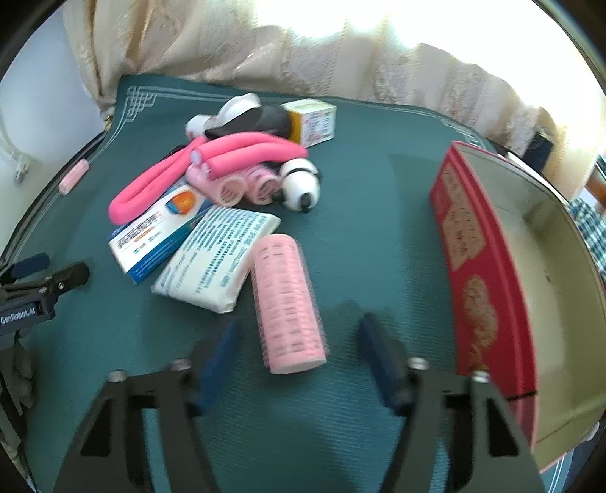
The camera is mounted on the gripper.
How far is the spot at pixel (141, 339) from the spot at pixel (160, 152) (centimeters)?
26.2
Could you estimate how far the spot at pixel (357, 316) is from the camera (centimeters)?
12.7
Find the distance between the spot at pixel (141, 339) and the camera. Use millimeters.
116
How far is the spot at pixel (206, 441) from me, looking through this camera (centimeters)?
8.5
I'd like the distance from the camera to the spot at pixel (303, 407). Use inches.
3.9
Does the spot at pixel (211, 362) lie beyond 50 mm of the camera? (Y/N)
Y
